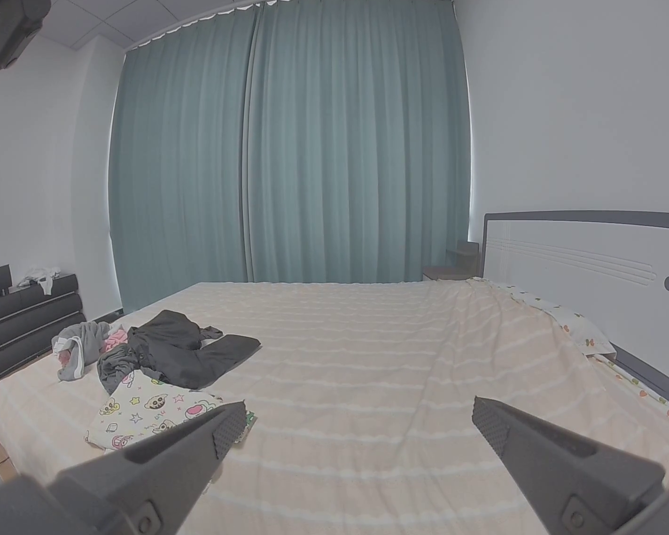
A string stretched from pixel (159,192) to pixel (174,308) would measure 1.450 m.
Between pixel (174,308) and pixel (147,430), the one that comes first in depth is pixel (147,430).
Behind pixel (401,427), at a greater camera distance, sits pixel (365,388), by 0.126 m.
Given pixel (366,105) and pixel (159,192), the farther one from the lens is pixel (159,192).
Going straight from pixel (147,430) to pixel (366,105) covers 2.084 m.
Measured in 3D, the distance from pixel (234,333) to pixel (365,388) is 0.538 m.
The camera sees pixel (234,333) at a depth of 0.829 m.
